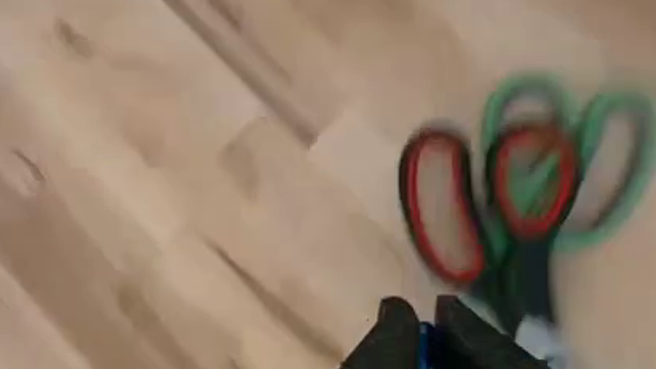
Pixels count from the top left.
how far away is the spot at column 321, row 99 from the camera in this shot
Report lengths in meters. 0.260
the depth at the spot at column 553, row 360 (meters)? 0.217
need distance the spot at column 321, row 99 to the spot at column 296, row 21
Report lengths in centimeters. 4.1
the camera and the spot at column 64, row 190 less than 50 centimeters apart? yes
